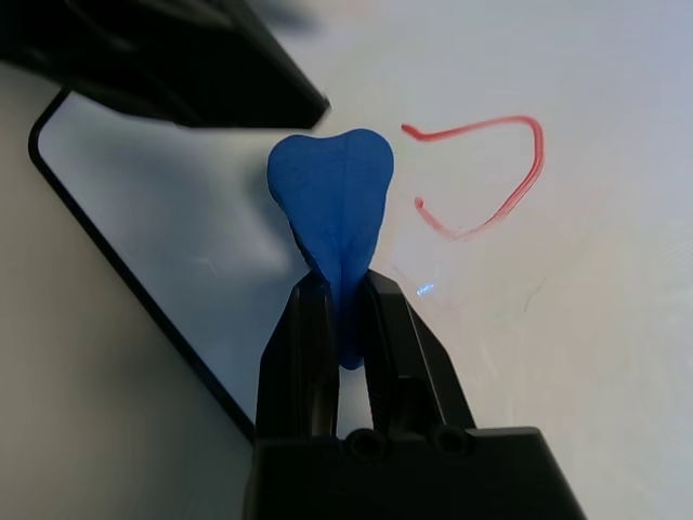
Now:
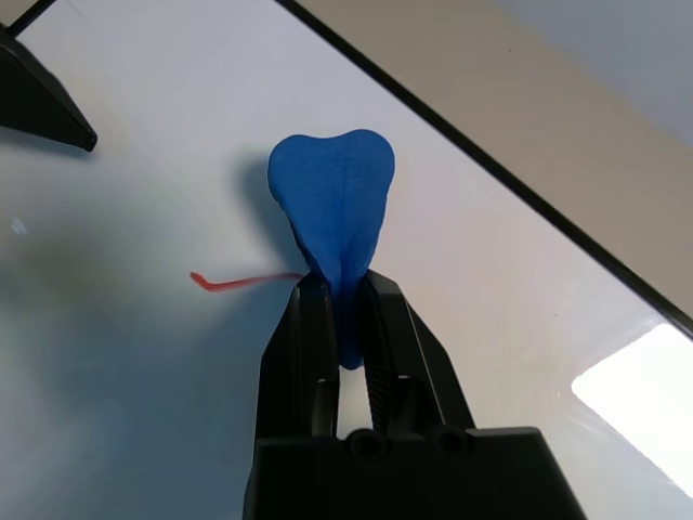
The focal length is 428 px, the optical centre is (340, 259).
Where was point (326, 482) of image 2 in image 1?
on the gripper
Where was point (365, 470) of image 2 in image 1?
on the gripper
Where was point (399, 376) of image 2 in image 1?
on the gripper
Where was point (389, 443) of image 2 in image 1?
on the gripper
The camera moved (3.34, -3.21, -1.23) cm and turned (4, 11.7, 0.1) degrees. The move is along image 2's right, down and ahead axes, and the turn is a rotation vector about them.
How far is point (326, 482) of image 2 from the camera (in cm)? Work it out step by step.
Match in image 1: it moves with the camera, so can't triangulate
Estimated depth ≈ 6.1 cm
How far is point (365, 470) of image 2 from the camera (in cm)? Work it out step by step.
Match in image 1: it moves with the camera, so can't triangulate
Estimated depth ≈ 6.3 cm
